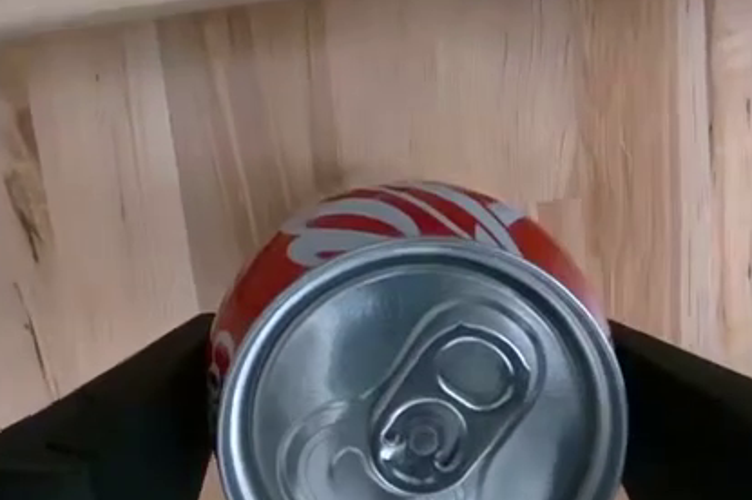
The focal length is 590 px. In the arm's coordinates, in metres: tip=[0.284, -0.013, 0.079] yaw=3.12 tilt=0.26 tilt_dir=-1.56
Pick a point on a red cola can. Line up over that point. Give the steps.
Red cola can: at (417, 386)
Going straight down, the gripper lands at: (417, 336)
Gap right in the image ≈ -0.003 m
Gap up in the image ≈ 0.001 m
Image right, in the arm's axes = (cos(yaw), sin(yaw)) = (cos(3.12), sin(3.12)) = (-1.000, 0.022)
Image up, in the arm's axes = (-sin(yaw), cos(yaw)) = (-0.022, -1.000)
Move = gap right × image right + gap up × image up = -0.003 × (-1.000, 0.022) + 0.001 × (-0.022, -1.000) = (0.003, -0.001) m
New position = tip + move = (0.284, -0.013) + (0.003, -0.001) = (0.287, -0.014) m
Length of the move = √(0.003² + (-0.001)²) = 0.003 m
Lined up to begin with (within 0.02 m)? 0.003 < 0.02, so yes
